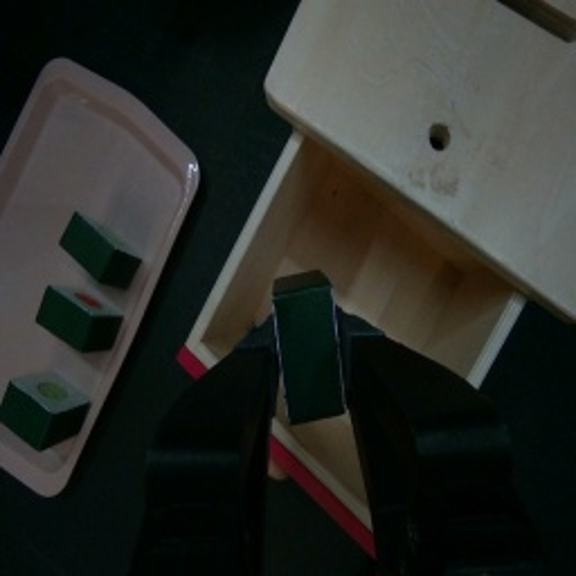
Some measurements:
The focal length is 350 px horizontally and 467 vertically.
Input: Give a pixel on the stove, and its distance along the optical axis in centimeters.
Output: Stove not visible
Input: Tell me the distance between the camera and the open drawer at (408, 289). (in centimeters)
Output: 23.4
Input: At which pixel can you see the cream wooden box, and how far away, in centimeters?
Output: (439, 91), 14.4 cm
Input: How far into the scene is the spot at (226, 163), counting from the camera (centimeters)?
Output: 26.1
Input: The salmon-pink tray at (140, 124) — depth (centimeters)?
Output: 26.6
